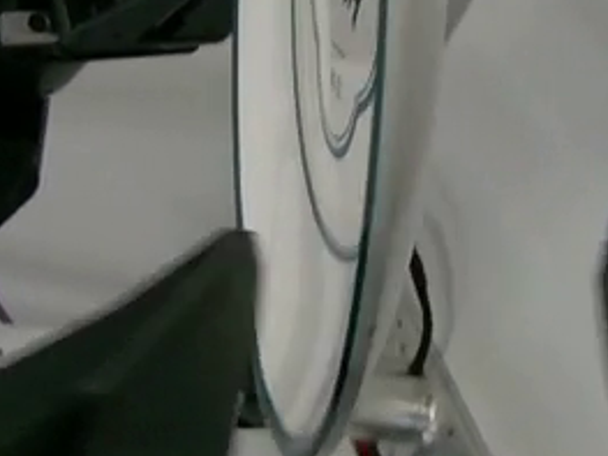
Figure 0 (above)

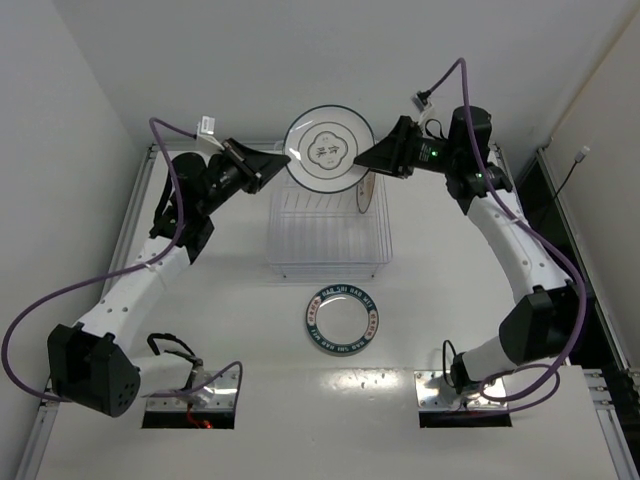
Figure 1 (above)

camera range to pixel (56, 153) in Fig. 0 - 96 cm
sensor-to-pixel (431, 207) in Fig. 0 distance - 80 cm
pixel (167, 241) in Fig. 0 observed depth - 106 cm
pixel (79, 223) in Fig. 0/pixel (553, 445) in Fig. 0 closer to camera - pixel (553, 445) in Fig. 0
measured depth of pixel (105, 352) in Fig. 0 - 10 cm
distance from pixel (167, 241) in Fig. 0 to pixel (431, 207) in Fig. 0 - 37 cm
